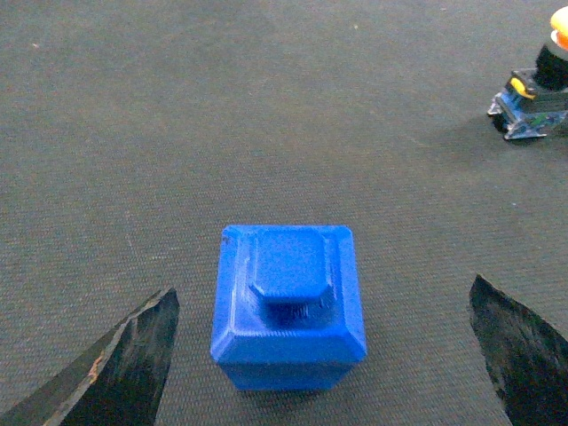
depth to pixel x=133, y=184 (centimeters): 22
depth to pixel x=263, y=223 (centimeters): 21
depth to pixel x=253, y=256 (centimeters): 10
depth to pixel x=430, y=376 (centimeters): 16
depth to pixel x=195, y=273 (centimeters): 19
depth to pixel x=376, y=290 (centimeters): 19
